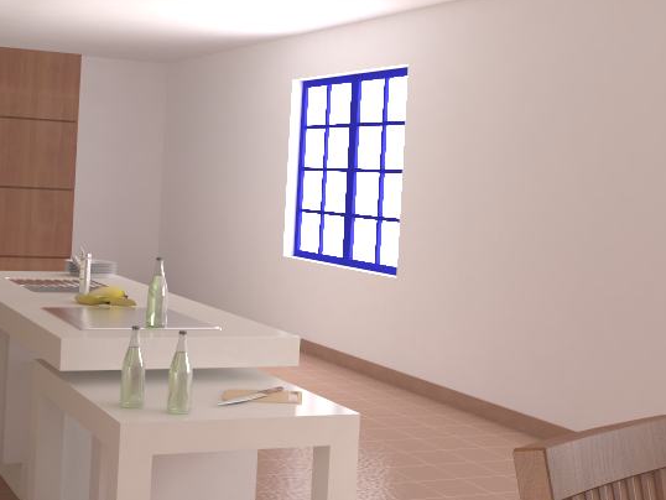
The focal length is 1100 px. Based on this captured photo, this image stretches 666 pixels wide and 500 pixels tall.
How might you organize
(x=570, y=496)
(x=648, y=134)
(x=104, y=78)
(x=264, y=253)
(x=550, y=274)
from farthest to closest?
(x=104, y=78), (x=264, y=253), (x=550, y=274), (x=648, y=134), (x=570, y=496)

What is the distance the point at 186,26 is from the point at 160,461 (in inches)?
221

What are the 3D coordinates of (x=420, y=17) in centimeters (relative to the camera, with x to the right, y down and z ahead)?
(57, -153, 725)

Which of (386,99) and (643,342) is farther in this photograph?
(386,99)

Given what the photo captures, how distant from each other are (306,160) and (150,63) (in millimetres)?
3175

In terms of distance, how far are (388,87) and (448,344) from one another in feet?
6.47

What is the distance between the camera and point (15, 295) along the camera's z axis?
435 centimetres

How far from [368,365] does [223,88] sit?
3.55 meters

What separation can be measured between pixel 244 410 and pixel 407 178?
4.31 metres

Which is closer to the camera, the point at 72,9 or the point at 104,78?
the point at 72,9

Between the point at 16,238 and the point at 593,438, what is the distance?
17.7 ft

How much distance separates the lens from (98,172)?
11195mm

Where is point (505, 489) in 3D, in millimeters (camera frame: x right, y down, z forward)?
(757, 1059, 5046)

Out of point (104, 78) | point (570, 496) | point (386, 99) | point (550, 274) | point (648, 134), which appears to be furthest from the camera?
point (104, 78)

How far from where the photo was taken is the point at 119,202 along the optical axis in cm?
1133

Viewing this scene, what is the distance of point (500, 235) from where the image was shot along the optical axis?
6484mm

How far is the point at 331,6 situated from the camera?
7301 mm

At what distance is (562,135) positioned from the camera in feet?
19.8

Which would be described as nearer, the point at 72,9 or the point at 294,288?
the point at 72,9

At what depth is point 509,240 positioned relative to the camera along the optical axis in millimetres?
6415

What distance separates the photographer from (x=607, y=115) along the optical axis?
18.8 ft

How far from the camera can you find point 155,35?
9130 millimetres

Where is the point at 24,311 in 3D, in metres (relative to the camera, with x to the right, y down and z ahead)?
(-1.11, 0.22, 3.88)
